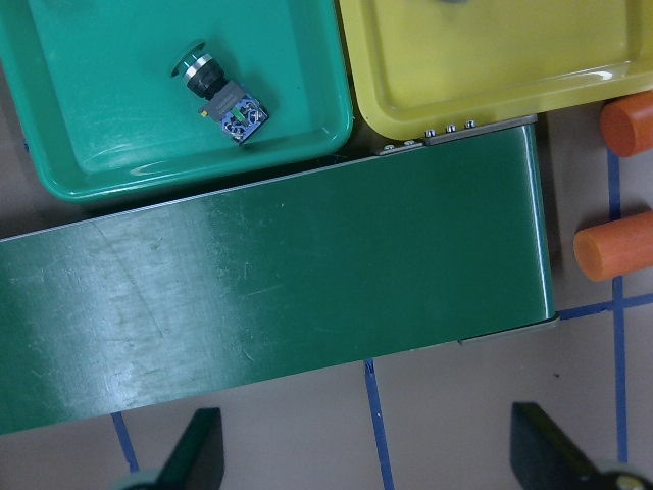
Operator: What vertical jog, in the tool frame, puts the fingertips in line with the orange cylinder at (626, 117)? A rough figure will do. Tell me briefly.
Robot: You'd move 5 inches up.
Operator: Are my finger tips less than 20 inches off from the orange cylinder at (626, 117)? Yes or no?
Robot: yes
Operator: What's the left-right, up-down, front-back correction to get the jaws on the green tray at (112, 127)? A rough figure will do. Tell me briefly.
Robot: You'd move 7 inches left, 5 inches up and 10 inches forward.
